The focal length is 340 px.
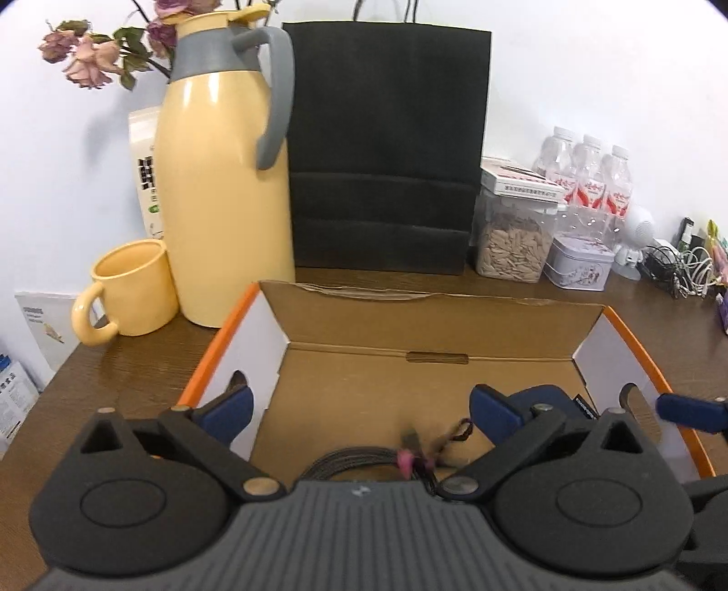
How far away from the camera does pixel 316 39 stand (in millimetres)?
312

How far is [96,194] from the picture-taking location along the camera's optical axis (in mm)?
508

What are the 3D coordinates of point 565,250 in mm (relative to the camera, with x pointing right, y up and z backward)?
(288, 76, -417)

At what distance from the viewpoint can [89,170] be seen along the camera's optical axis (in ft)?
1.571

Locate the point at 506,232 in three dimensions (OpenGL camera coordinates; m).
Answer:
(0.188, 0.093, -0.411)

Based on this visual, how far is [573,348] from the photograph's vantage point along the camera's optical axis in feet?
0.971

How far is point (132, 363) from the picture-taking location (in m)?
0.280

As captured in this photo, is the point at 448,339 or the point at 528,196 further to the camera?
the point at 528,196

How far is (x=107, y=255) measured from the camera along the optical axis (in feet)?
1.036

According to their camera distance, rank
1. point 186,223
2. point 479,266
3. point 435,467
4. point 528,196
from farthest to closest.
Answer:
1. point 479,266
2. point 528,196
3. point 186,223
4. point 435,467

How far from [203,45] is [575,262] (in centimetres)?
51.6

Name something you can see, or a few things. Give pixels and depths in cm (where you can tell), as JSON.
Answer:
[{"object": "box", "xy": [431, 319], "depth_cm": 28.7}, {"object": "cable", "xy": [364, 458]}]

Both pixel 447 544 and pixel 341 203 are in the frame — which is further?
pixel 341 203

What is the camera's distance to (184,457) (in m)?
0.073

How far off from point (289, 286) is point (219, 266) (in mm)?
80

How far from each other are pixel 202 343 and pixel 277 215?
0.149 meters

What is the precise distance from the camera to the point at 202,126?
23.5 centimetres

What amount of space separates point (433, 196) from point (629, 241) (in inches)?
16.17
